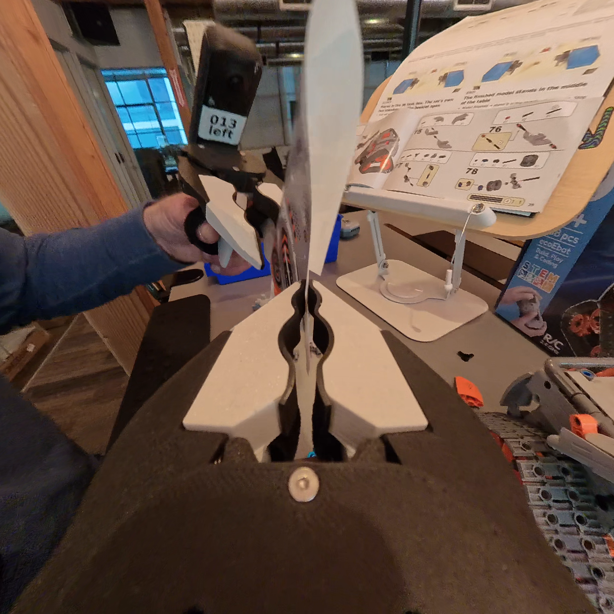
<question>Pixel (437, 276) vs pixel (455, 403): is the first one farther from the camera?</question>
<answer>Yes</answer>
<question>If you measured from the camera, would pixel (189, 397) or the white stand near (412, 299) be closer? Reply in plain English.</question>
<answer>That would be pixel (189, 397).</answer>
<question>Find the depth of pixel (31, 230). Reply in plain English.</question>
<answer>Looks like 58.3 cm.</answer>
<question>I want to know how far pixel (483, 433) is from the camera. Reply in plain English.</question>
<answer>Its depth is about 6.2 cm.</answer>
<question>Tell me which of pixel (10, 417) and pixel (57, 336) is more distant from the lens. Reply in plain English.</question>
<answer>pixel (57, 336)</answer>
